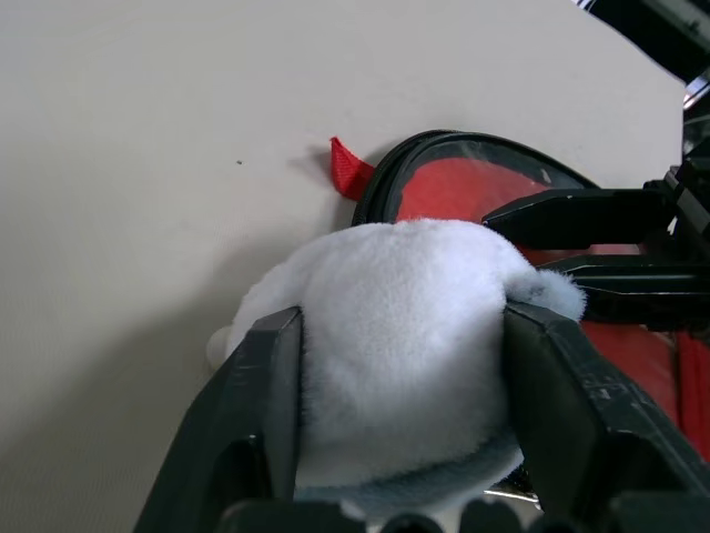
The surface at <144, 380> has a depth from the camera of 11.1 centimeters.
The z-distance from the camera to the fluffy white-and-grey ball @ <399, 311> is 8.1 centimeters.
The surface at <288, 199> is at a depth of 16.3 centimeters.
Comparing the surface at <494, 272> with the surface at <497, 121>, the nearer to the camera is the surface at <494, 272>.
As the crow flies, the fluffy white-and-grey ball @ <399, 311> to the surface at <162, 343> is 7.1 centimeters.
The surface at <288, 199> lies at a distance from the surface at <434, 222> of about 8.1 centimeters.
